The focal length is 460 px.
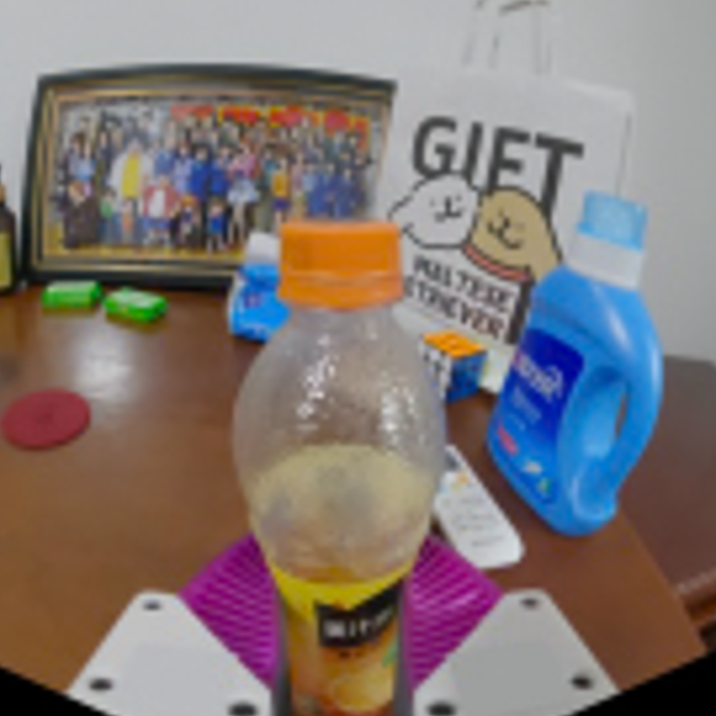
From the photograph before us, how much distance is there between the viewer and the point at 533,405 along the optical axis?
0.340 meters

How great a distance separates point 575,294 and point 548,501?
0.504 ft

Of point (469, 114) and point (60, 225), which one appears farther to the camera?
point (60, 225)

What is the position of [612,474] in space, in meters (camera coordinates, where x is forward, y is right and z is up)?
(0.290, 0.184, -0.085)

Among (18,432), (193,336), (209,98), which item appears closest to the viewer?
(18,432)

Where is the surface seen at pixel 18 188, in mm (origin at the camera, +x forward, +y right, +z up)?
(619, -605, 302)

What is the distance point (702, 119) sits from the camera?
73.2 centimetres

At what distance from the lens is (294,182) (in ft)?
2.154

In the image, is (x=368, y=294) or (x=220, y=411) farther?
(x=220, y=411)

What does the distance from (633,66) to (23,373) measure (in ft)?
3.776

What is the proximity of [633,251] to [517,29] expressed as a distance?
0.638m

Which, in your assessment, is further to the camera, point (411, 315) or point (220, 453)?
point (411, 315)

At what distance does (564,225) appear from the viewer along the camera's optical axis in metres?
0.402

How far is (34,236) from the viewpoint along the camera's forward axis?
0.592 meters

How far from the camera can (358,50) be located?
0.634m

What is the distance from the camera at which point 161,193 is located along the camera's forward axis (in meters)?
0.624

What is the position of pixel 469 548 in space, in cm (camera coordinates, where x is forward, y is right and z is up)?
(27.3, 7.2, -12.2)

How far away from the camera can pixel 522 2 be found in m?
0.384

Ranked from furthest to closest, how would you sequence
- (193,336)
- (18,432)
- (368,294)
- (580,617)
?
(193,336)
(18,432)
(580,617)
(368,294)

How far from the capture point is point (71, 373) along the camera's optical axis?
0.415m

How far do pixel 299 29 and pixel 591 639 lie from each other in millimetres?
838

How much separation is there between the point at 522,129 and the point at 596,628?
1.464ft

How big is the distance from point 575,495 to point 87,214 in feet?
2.410
